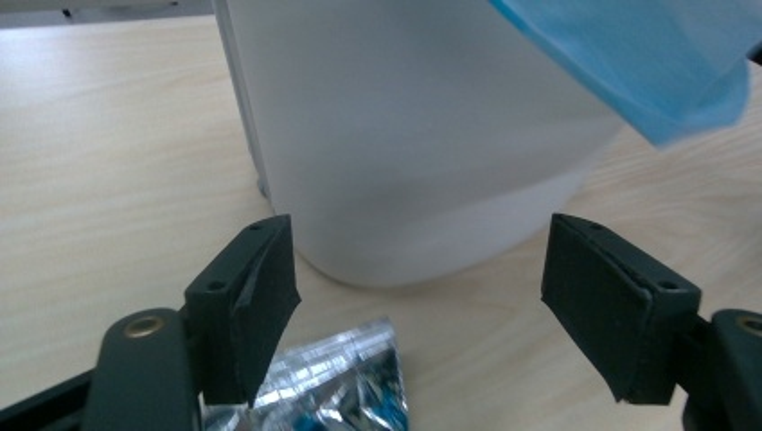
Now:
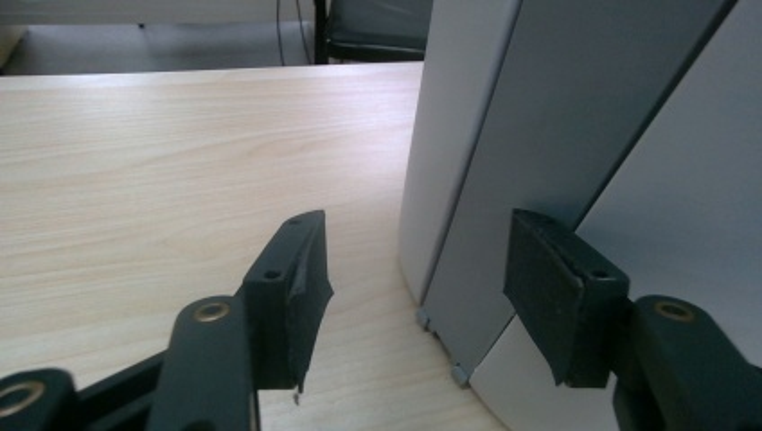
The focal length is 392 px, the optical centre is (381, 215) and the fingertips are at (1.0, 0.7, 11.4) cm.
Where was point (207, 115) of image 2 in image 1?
[127, 57]
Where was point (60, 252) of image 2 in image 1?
out of view
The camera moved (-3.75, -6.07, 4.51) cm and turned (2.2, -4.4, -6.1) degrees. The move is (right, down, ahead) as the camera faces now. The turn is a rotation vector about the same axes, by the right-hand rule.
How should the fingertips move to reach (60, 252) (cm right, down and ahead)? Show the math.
Same point in image 1: out of view, so can't triangulate
Estimated depth ≈ 19.6 cm
Right of the camera ≈ -16.3 cm
Down from the camera ≈ 1.8 cm
From the fingertips = (right, down, depth) - fingertips = (-16.3, 1.8, 19.6) - (1.0, 0.7, 11.4) = (-17.3, 1.1, 8.2) cm
If I closed now, would that point be between the fingertips? no
